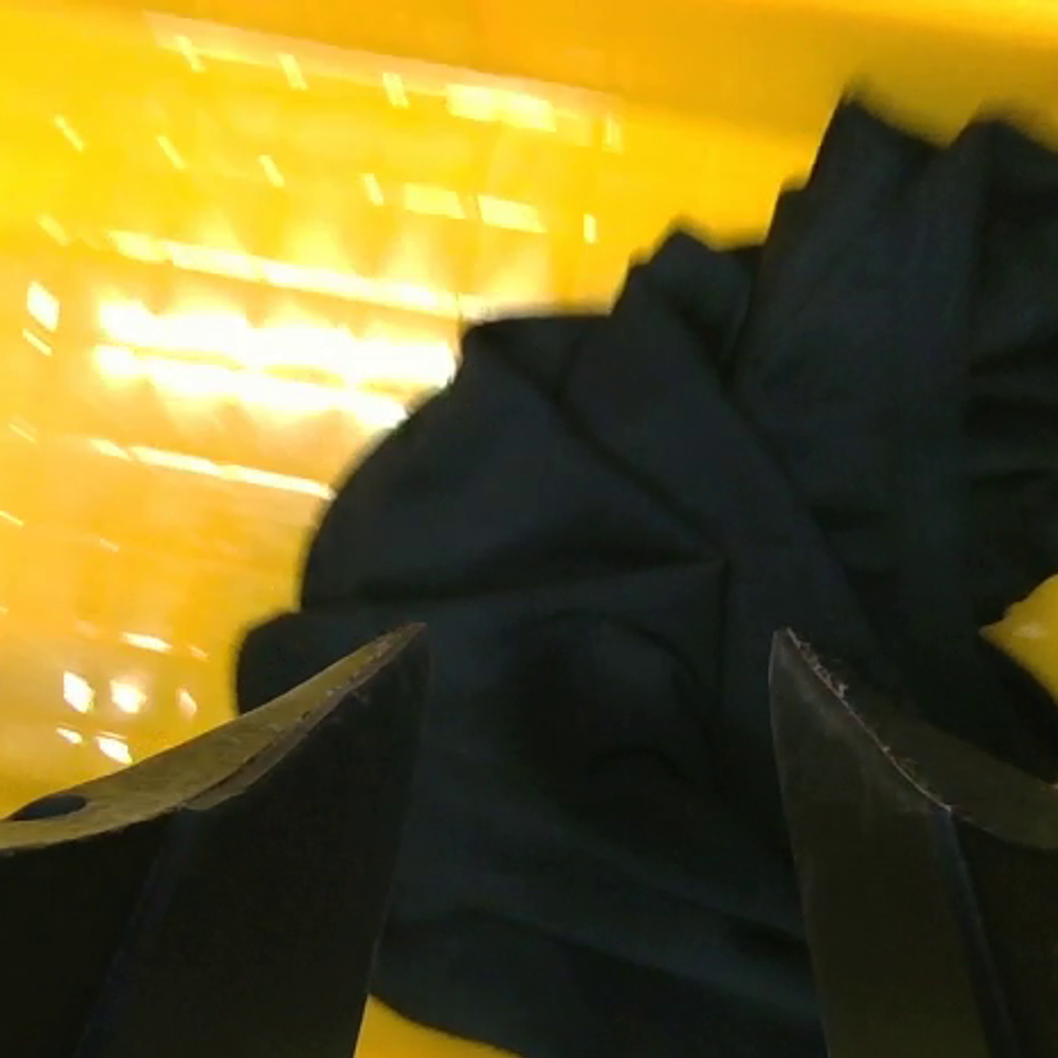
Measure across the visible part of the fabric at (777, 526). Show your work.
Physical size ≈ 22.9 cm
Endpoints: (412, 1017), (1054, 156)
Apparent size = sqrt((1054 - 412)^2 + (1017 - 156)^2) = 1074 px
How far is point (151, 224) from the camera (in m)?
0.233
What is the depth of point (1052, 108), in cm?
18.7
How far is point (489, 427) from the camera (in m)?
0.181
